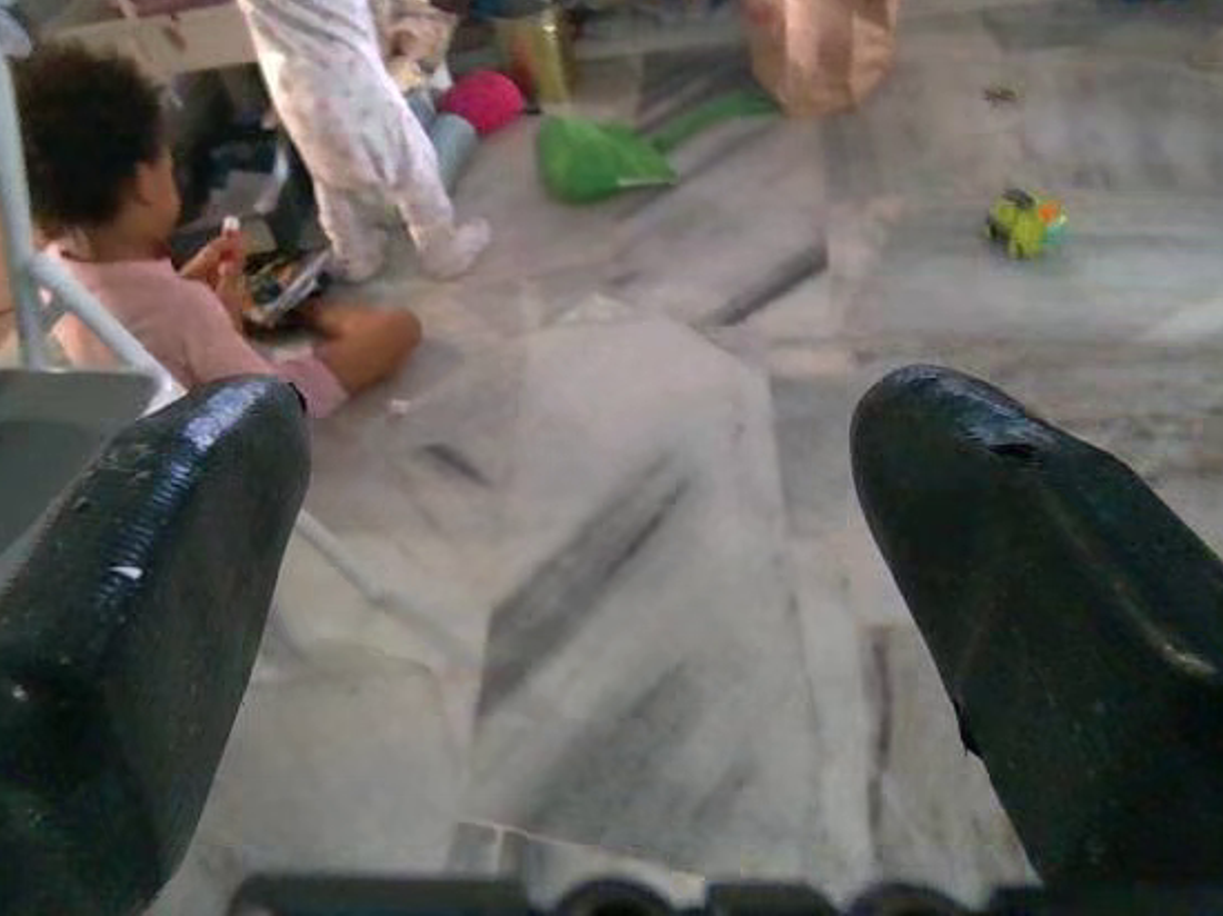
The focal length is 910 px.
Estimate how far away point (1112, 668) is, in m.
0.06
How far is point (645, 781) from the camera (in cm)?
82.1
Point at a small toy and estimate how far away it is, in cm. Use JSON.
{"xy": [1028, 221], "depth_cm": 115.3}
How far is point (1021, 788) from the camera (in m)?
0.07
